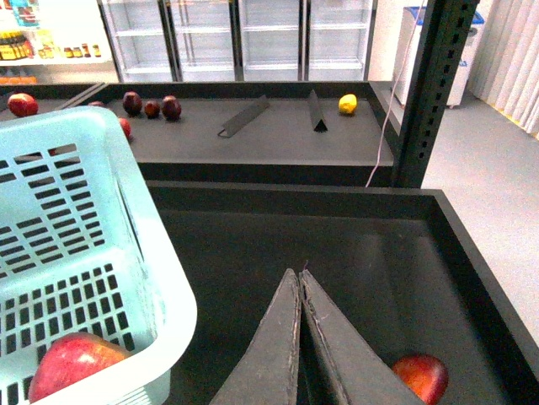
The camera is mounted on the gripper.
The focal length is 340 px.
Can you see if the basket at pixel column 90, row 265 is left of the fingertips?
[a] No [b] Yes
[b]

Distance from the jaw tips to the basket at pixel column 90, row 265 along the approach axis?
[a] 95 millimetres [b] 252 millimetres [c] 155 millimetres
[b]

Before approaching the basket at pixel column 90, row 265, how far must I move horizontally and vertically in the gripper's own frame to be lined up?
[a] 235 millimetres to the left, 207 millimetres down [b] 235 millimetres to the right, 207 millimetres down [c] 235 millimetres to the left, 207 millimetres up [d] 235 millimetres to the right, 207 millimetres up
[a]

